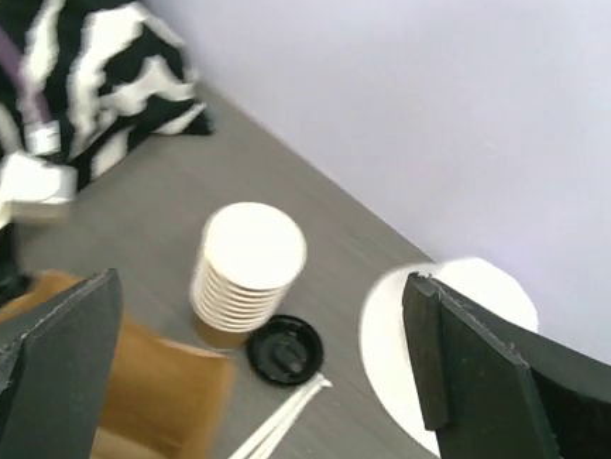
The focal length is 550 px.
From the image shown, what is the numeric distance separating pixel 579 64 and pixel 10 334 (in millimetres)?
574

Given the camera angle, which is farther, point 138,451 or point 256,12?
point 256,12

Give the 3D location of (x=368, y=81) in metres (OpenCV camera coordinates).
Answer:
(0.079, -0.186, 0.695)

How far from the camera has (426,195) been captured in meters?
0.745

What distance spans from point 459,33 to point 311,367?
15.88 inches

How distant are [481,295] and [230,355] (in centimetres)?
29.0

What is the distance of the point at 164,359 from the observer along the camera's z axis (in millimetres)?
357

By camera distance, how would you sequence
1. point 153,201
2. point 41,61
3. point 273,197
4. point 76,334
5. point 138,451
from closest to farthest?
point 76,334
point 138,451
point 41,61
point 153,201
point 273,197

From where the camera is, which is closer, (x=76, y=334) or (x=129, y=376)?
(x=76, y=334)

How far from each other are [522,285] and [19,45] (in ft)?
2.236

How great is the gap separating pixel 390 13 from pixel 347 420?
0.463m

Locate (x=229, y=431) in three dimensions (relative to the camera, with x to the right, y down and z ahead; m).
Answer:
(-0.082, 0.217, 0.591)

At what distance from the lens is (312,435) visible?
2.009ft

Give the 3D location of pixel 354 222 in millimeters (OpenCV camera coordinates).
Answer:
(70, -10, 801)

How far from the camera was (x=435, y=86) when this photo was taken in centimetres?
64.5

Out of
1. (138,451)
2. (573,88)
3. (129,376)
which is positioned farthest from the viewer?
(573,88)

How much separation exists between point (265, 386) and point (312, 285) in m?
0.150

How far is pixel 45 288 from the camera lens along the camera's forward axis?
0.303 metres

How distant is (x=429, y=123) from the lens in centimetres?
67.9

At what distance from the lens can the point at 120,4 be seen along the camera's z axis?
0.699 m

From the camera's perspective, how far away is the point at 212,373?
1.104ft

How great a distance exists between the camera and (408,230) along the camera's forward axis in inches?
31.70
